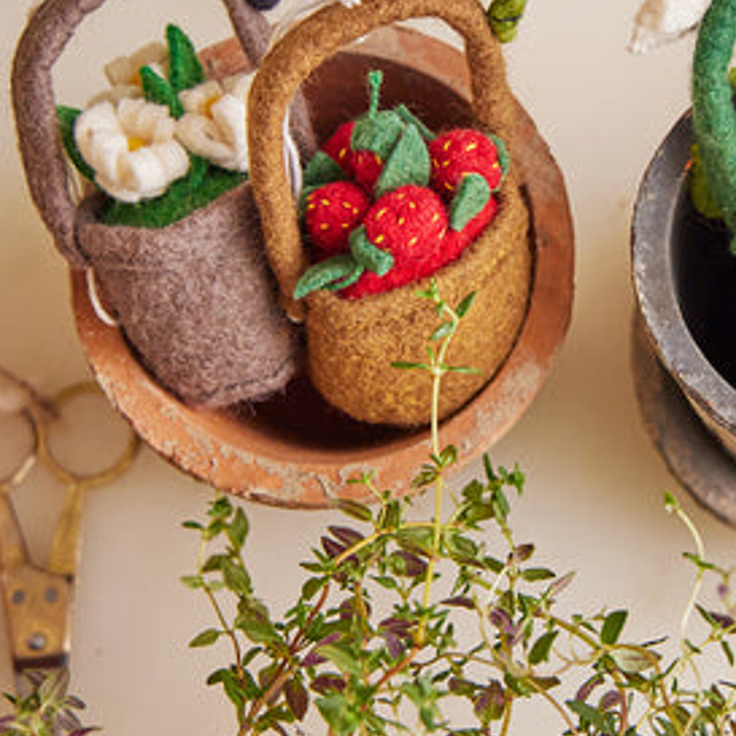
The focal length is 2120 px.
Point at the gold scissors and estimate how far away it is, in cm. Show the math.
Location: (14, 556)
Endpoints: (22, 408), (44, 675)
Apparent size = sqrt((44 - 22)^2 + (675 - 408)^2) = 268 px
True size ≈ 6.9 cm
Depth = focal length * true size / apparent size = 2120 * 6.9 / 268 = 54.6 cm
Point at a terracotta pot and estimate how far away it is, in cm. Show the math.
Location: (300, 416)
Endpoints: (225, 486), (527, 114)
Apparent size = sqrt((527 - 225)^2 + (486 - 114)^2) = 479 px
True size ≈ 11.1 cm
Depth = focal length * true size / apparent size = 2120 * 11.1 / 479 = 49.1 cm
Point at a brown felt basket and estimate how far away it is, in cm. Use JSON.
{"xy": [184, 260], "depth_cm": 46.0}
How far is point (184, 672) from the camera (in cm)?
55.6
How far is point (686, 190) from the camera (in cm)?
48.8
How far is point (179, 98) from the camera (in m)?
0.477
